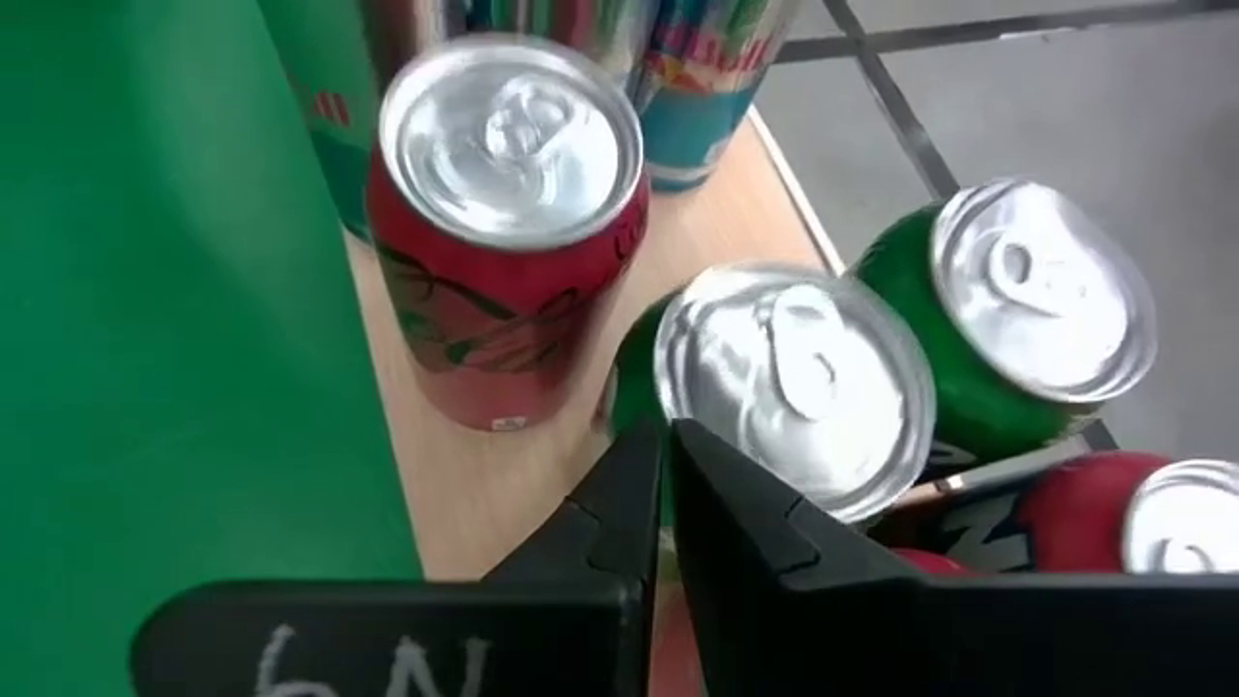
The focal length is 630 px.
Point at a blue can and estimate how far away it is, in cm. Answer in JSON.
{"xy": [717, 41], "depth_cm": 20.4}
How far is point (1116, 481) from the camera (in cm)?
13.5
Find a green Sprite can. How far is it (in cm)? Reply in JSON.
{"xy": [1013, 287], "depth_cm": 13.6}
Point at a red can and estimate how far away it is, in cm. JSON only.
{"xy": [510, 186], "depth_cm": 12.7}
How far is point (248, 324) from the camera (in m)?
0.271
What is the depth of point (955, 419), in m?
0.142
